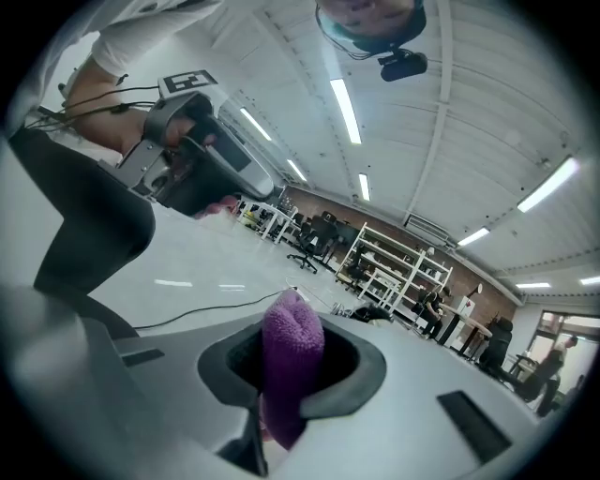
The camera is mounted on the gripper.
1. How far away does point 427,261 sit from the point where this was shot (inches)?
120.2 in
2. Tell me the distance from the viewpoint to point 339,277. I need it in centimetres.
379.6 cm
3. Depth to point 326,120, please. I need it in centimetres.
222.8 cm
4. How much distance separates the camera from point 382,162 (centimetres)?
253.4 cm
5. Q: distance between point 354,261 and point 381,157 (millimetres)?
2332 mm
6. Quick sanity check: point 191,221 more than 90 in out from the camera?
No
